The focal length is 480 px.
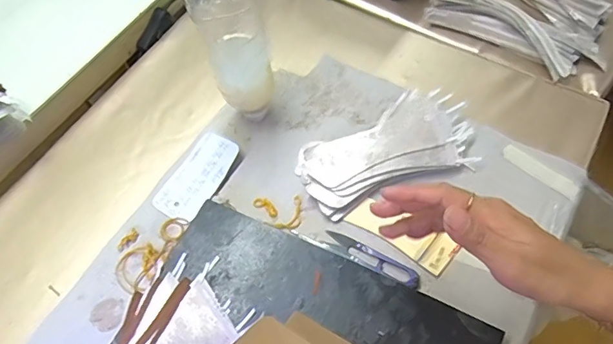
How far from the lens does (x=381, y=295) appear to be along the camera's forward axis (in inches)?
17.17

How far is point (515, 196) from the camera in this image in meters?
0.510

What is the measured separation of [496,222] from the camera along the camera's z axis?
321 millimetres

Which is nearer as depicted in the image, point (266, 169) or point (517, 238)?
point (517, 238)

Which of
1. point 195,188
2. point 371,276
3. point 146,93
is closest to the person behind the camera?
point 371,276

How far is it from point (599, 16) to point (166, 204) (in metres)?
0.558

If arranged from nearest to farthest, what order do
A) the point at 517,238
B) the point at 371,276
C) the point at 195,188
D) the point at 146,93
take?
the point at 517,238 → the point at 371,276 → the point at 195,188 → the point at 146,93

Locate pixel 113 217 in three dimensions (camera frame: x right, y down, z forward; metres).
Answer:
(-0.202, 0.048, 0.503)

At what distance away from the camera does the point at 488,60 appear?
605mm

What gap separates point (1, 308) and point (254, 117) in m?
0.317

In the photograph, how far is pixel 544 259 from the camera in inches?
12.23

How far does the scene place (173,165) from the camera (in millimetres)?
533

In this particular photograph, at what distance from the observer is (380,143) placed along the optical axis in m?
0.507

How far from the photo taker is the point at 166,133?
0.552m

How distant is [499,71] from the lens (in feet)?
1.962

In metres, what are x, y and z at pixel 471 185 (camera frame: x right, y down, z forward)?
(0.176, 0.014, 0.514)

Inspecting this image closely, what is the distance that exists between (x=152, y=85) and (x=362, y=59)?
0.258 m

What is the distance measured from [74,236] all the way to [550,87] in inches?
22.03

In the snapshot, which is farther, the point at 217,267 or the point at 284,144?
the point at 284,144

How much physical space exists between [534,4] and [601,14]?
8.2cm

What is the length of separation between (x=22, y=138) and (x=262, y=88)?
27.0 cm

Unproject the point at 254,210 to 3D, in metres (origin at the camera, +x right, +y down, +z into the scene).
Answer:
(-0.054, 0.041, 0.501)

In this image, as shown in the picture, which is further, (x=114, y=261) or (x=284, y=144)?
(x=284, y=144)
